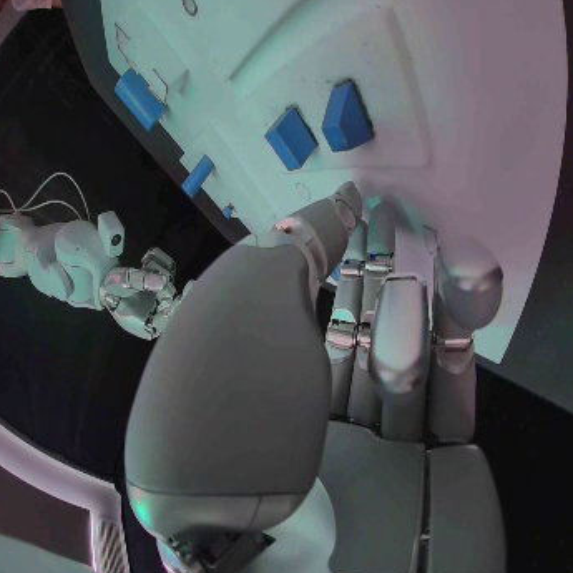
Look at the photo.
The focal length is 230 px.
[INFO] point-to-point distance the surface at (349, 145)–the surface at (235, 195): 0.20 m
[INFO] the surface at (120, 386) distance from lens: 0.85 m
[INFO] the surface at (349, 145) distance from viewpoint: 0.08 m
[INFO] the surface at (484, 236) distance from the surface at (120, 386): 1.23 m
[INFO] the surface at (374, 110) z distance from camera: 0.07 m
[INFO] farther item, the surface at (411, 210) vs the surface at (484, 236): The surface at (411, 210)
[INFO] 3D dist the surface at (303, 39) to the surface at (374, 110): 0.04 m
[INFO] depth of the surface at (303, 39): 0.07 m
